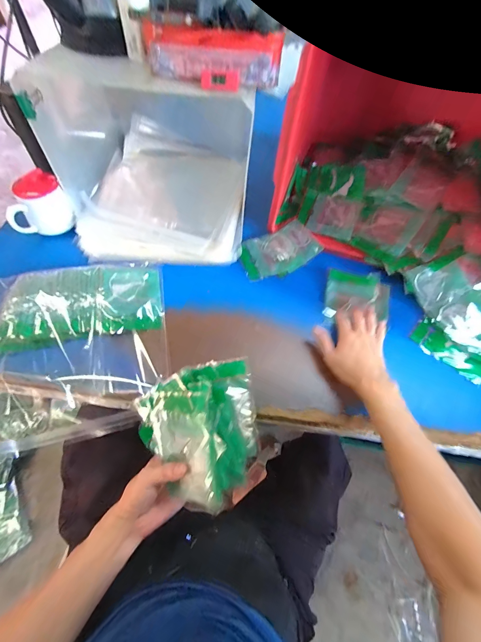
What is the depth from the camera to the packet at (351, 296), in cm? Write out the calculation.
Opposite edges: (324, 295), (390, 295)
Actual size parallel to the image plane ≈ 13.5 cm
Size in the image = 390 − 324 = 66 px
Focal length ≈ 280 px
Distance from the camera = focal length × actual size ÷ size in the image = 280 × 13.5 ÷ 66 = 57.3 cm
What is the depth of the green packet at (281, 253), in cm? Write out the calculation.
Opposite edges: (242, 267), (314, 237)
Actual size parallel to the image plane ≈ 17.3 cm
Size in the image = √((314 − 242)² + (267 − 237)²) = 78 px
Distance from the camera = focal length × actual size ÷ size in the image = 280 × 17.3 ÷ 78 = 62.1 cm
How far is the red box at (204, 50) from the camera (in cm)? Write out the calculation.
Opposite edges: (144, 50), (279, 65)
Actual size parallel to the image plane ≈ 19.1 cm
Size in the image = √((279 − 144)² + (65 − 50)²) = 136 px
Distance from the camera = focal length × actual size ÷ size in the image = 280 × 19.1 ÷ 136 = 39.3 cm
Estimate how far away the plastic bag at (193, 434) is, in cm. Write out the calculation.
Opposite edges: (210, 361), (210, 513)
Actual size parallel to the image plane ≈ 20.7 cm
Size in the image = 513 − 361 = 152 px
Distance from the camera = focal length × actual size ÷ size in the image = 280 × 20.7 ÷ 152 = 38.1 cm
